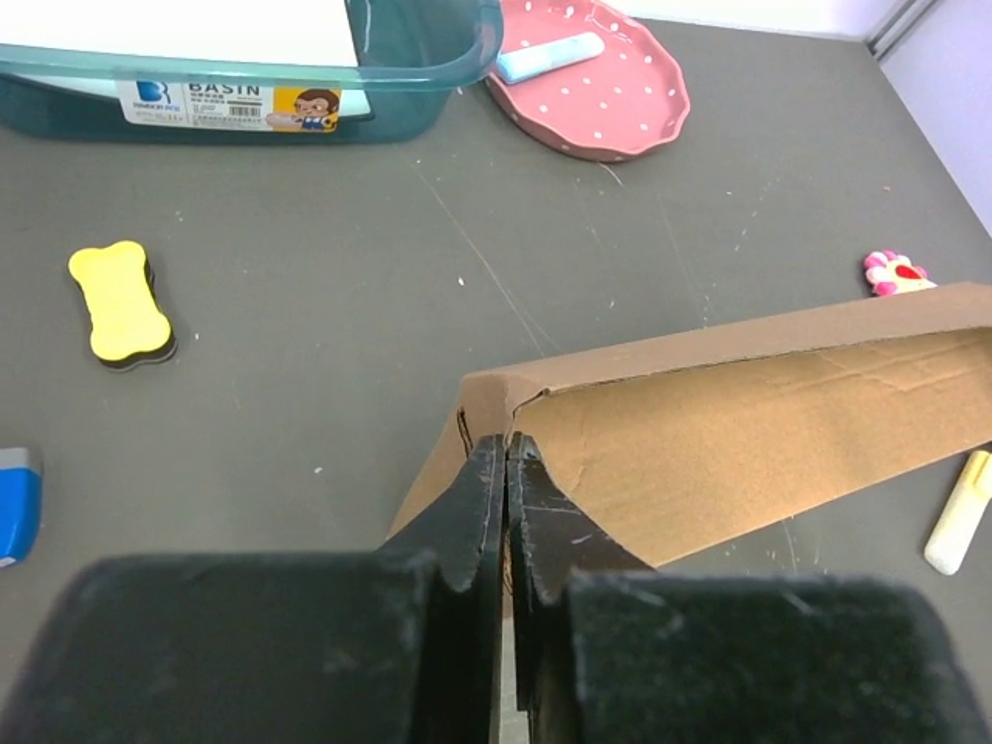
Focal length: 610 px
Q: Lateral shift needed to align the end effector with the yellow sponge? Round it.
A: Around 0.20 meters left.
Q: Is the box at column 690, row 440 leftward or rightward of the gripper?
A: Going by the photo, right.
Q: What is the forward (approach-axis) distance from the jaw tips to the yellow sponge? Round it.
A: That'd be 0.14 meters.
